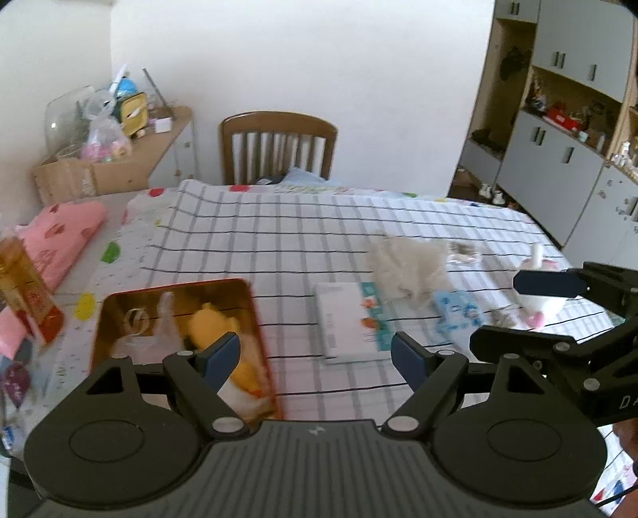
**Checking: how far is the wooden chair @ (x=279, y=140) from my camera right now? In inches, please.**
Maybe 44 in.

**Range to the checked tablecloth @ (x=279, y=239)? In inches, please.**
Its depth is about 19 in.

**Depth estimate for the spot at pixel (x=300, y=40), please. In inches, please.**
I'd estimate 35 in.

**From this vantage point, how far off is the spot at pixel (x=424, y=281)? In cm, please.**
It's roughly 41 cm from the lens.

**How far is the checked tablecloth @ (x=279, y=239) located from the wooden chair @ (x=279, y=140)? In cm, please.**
They're about 80 cm apart.

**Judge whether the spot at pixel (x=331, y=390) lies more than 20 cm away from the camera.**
Yes.

